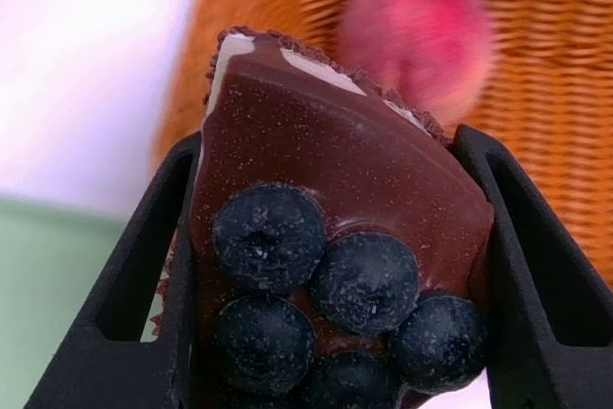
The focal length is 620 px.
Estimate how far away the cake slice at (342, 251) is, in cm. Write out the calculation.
True span: about 4.1 cm
Opposite edges: (191, 244), (484, 259)
Span in pixels = sqrt((484 - 191)^2 + (259 - 244)^2) = 293 px
Depth = focal length * true span / span in pixels = 620 * 4.1 / 293 = 8.7 cm
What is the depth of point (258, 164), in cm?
8.1
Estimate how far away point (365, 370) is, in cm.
8.4
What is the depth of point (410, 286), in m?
0.08
